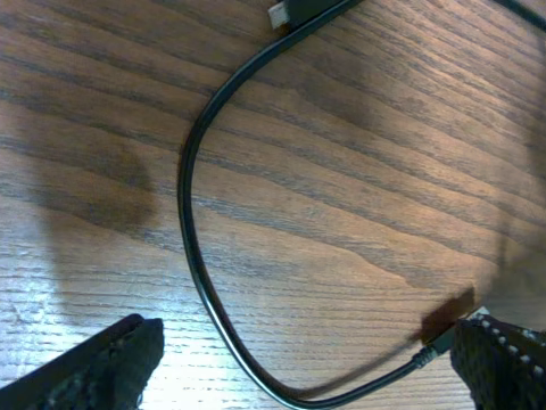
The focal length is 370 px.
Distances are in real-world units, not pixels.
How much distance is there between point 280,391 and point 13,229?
11.2 cm

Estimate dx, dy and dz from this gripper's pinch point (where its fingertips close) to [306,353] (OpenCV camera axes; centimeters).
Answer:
(0.5, 2.8, 5.9)

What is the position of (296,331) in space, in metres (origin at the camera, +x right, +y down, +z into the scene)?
(0.010, 0.052, 0.151)

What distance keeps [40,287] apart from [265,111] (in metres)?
0.091

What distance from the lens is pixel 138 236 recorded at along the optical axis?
127 millimetres

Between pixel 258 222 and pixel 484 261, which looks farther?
pixel 484 261

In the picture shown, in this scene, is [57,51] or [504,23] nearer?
[57,51]

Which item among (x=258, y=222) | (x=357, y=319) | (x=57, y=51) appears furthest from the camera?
(x=357, y=319)

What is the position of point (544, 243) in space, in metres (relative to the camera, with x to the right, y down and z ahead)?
(0.149, 0.021, 0.187)

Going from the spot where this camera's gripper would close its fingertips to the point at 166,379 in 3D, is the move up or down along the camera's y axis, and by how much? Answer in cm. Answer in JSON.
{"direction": "down", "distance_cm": 3.0}

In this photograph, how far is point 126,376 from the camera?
87 mm

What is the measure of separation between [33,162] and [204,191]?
49 mm

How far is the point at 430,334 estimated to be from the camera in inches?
6.82

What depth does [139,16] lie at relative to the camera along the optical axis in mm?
115

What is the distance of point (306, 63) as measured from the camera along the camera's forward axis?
0.132m

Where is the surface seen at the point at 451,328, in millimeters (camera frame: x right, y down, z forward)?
(86, 60, 169)

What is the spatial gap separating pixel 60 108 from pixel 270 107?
64 millimetres

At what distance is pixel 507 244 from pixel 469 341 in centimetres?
11.5

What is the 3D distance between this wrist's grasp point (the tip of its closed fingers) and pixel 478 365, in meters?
0.042

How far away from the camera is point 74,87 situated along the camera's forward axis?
0.374ft

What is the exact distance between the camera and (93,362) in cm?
7.4

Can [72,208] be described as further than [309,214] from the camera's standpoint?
No

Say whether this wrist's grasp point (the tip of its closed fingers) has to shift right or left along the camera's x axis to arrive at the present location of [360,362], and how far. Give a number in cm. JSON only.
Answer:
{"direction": "right", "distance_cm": 3.0}

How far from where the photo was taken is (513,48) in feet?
0.520

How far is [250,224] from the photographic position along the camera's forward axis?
137 mm

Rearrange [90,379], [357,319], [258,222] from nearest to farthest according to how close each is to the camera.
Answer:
[90,379] < [258,222] < [357,319]
